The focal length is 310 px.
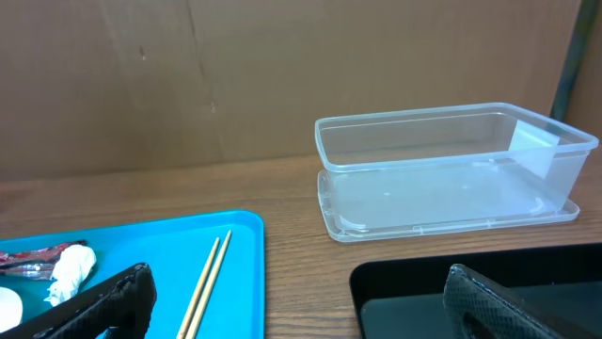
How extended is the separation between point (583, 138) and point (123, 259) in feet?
1.949

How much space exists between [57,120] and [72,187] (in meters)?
0.138

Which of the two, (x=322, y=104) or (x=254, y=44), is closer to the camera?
(x=254, y=44)

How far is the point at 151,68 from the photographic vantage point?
1.840 feet

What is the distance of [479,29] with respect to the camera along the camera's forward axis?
1.800 ft

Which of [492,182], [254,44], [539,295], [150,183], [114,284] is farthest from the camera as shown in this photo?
[150,183]

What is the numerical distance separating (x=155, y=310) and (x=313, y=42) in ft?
1.561

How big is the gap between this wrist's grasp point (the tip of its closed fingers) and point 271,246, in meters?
0.310

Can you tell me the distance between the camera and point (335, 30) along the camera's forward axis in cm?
54.3

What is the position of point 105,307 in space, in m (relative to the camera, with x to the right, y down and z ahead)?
(-0.046, 0.033, 0.072)

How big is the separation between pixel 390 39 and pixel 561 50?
0.329 m

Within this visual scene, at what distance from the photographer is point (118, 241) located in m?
0.429

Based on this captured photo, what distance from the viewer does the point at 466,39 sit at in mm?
556

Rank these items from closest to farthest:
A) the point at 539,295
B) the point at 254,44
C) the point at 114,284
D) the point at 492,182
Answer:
1. the point at 114,284
2. the point at 539,295
3. the point at 492,182
4. the point at 254,44

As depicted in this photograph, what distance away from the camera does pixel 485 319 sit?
0.076m

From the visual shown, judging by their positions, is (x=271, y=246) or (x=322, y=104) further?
(x=322, y=104)

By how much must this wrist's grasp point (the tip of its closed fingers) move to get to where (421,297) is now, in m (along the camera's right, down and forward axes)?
(0.124, 0.094, 0.208)

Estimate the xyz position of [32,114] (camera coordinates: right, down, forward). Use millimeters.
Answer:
(-524, -106, 596)

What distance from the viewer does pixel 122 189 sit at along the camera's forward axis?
0.585 metres

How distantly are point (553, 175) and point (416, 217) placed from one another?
177 millimetres

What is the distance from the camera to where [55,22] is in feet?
1.712

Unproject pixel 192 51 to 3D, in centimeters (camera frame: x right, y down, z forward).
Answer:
(-19.2, -21.2, 55.0)

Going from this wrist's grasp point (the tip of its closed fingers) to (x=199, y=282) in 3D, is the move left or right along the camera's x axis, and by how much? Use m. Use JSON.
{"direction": "left", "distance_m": 0.109}

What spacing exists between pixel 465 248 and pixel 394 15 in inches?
15.92

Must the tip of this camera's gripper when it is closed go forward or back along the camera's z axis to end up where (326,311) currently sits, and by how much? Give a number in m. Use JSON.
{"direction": "forward", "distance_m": 0.204}

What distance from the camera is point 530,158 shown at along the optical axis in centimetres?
36.2
